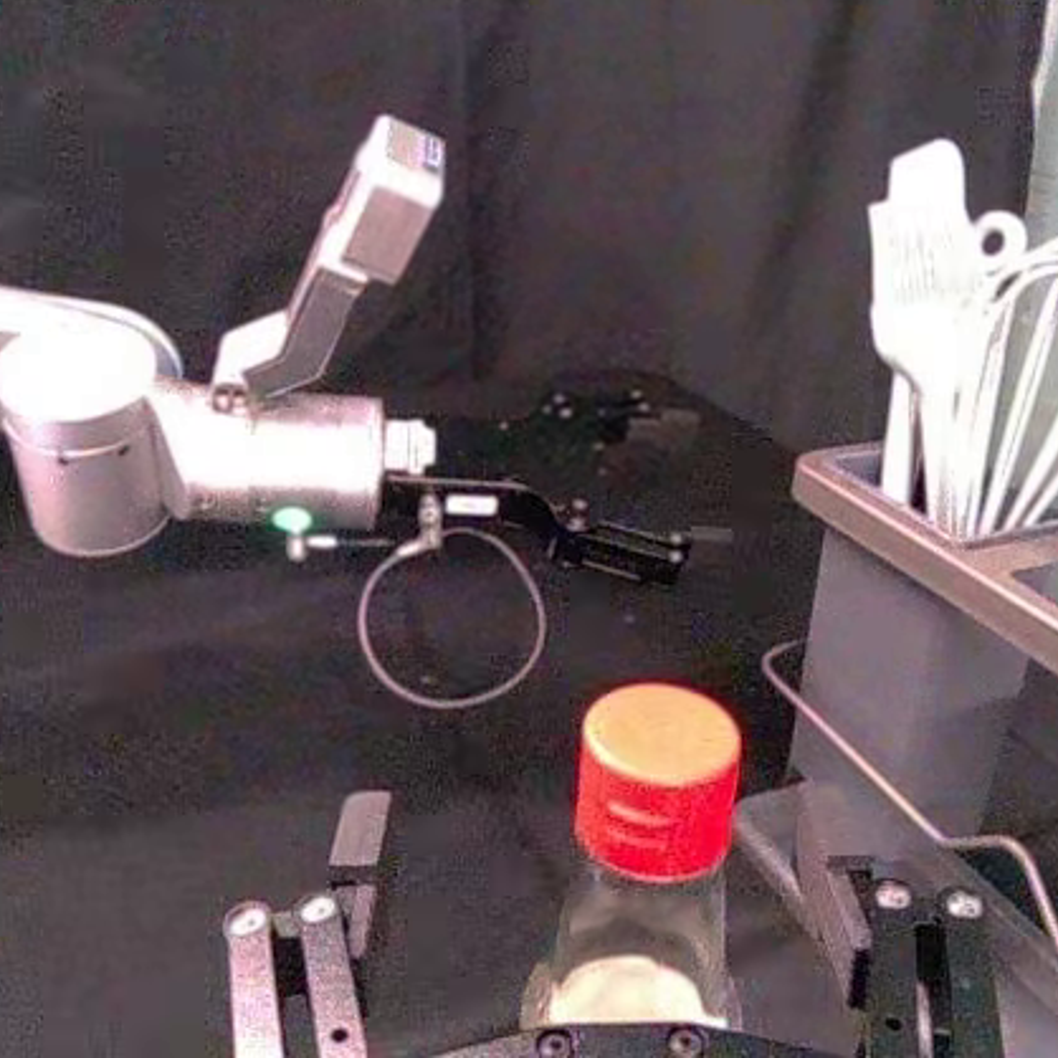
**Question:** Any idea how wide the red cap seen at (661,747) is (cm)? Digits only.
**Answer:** 2.7

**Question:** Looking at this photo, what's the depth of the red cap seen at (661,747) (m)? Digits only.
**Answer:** 0.177

